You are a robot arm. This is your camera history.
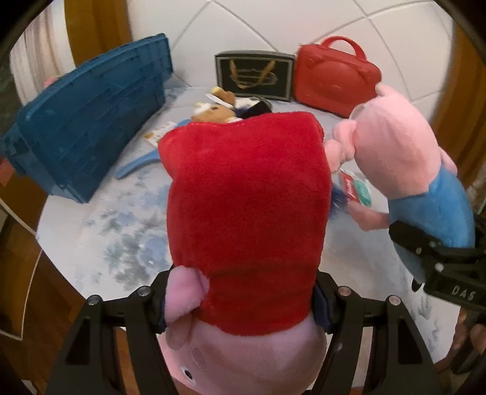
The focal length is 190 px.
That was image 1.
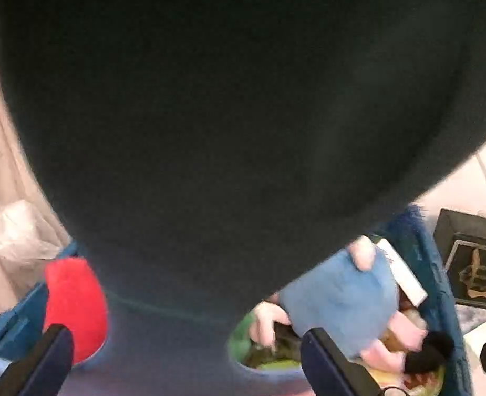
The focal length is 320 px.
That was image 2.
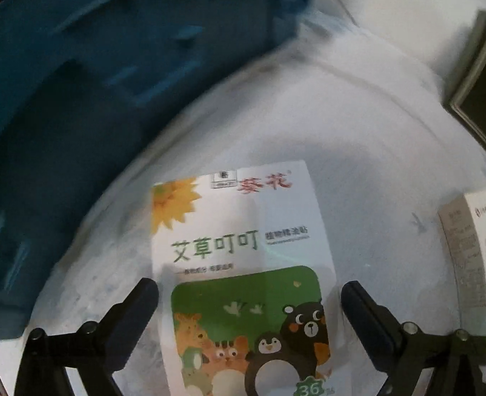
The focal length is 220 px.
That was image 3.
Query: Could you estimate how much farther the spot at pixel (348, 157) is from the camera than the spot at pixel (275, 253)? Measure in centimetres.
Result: 2.5
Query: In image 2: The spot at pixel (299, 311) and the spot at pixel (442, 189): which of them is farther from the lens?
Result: spot at pixel (442, 189)
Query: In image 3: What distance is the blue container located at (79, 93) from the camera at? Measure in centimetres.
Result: 6.8
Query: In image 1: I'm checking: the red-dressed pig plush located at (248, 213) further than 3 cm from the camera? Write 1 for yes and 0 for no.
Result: 1
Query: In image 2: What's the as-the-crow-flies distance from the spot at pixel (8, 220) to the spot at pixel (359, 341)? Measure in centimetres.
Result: 121.6
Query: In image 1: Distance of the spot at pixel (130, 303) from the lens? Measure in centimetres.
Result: 6.1
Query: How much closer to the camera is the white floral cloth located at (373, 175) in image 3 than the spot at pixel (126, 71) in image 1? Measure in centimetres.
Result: 17.6
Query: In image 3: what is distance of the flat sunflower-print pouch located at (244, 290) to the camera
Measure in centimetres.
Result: 11.4
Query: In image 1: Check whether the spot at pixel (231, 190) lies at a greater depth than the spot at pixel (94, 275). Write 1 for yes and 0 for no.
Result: 0
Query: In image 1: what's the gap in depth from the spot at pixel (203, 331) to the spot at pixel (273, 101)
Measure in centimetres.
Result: 51.2
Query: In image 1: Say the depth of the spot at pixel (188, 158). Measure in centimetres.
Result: 7.4
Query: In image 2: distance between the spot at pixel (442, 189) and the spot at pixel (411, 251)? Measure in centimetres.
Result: 40.3
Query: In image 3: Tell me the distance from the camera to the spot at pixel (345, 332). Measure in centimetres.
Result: 9.9
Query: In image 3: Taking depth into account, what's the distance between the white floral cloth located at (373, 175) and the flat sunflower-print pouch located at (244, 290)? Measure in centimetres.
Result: 11.9
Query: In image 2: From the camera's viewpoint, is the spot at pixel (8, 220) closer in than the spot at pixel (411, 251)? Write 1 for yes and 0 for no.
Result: 0
